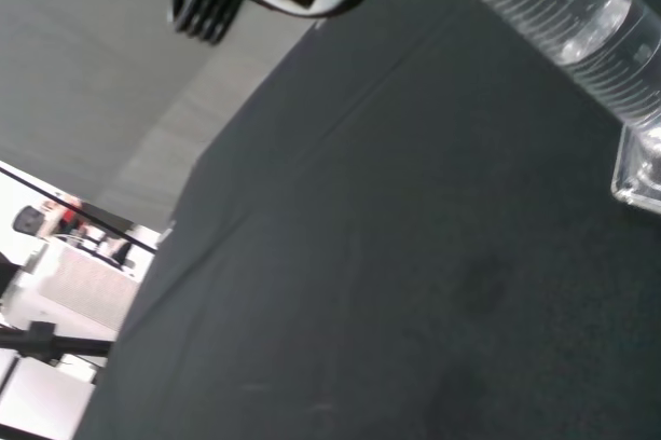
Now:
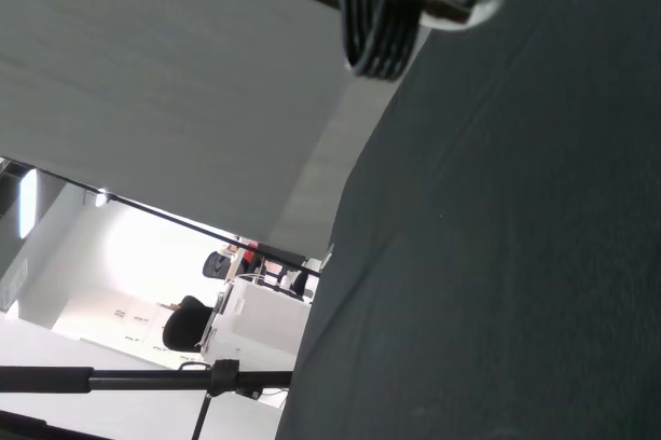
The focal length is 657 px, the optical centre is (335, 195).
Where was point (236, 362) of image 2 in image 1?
[53, 326]
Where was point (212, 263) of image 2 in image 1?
[25, 217]
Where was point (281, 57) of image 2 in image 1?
[145, 18]
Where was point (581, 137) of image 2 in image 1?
[425, 169]
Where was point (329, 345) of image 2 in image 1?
[159, 319]
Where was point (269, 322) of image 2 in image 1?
[82, 288]
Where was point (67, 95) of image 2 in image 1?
out of view
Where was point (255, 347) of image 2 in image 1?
[63, 313]
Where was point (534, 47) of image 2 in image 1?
[397, 80]
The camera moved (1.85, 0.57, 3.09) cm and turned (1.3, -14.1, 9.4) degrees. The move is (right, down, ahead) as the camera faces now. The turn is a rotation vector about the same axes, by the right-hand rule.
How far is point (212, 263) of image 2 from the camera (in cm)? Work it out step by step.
Same point in image 1: (25, 217)
Lens distortion: small
With the camera's turn undone = (25, 217) rotated by (-1.3, 14.1, -9.4) degrees = (213, 264)
Shift in x = 213 - 212 = 1 px, too small to triangulate
Depth by eye ≈ 585.4 cm
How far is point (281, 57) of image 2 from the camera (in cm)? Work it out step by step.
Same point in image 1: (145, 18)
Lens distortion: small
With the camera's turn undone = (145, 18) rotated by (-1.3, 14.1, -9.4) degrees = (288, 60)
Shift in x = 288 - 281 = 7 px, too small to triangulate
Depth by eye ≈ 182.2 cm
